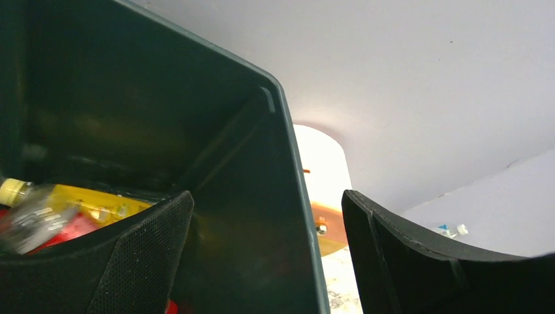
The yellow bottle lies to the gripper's left.
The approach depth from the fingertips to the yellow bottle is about 4.1 inches.
